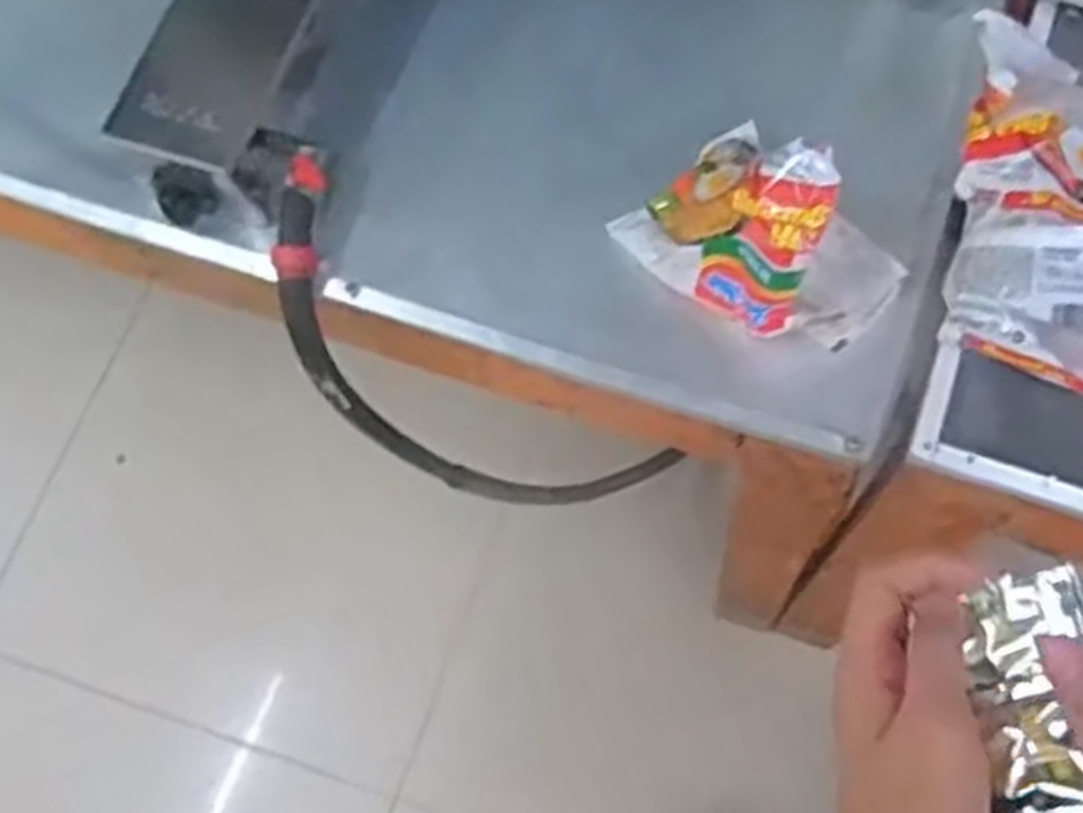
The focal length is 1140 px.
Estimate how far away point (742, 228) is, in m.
0.62
